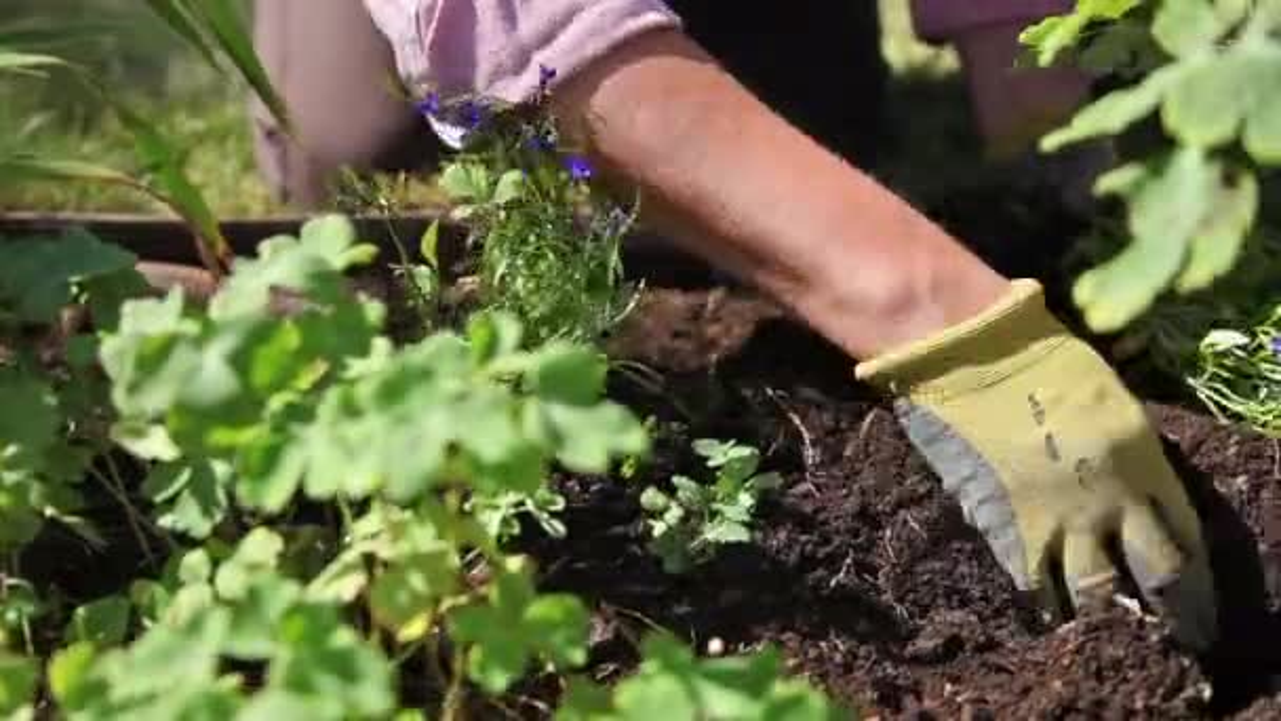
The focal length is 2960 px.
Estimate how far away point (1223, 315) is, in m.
1.555
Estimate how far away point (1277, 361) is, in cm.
151.8
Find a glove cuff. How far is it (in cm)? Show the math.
Pixel: (972, 348)
Endpoints: (860, 380), (1056, 319)
Apparent size = √((1056 - 860)² + (380 - 319)²) = 205 px
Physical size ≈ 9.9 cm
Distance from the camera = focal length · physical size / apparent size = 2960 · 9.9 / 205 = 142.9 cm
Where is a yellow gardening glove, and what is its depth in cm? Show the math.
Pixel: (1050, 462)
Endpoints: (936, 340), (1214, 635)
Apparent size = √((1214 - 936)² + (635 - 340)²) = 405 px
Physical size ≈ 19.2 cm
Distance from the camera = focal length · physical size / apparent size = 2960 · 19.2 / 405 = 140.3 cm
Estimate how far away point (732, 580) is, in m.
1.410
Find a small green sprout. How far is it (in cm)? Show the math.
Pixel: (706, 507)
Endpoints: (658, 555), (759, 454)
Apparent size = √((759 - 658)² + (555 - 454)²) = 143 px
Physical size ≈ 6.8 cm
Distance from the camera = focal length · physical size / apparent size = 2960 · 6.8 / 143 = 140.8 cm
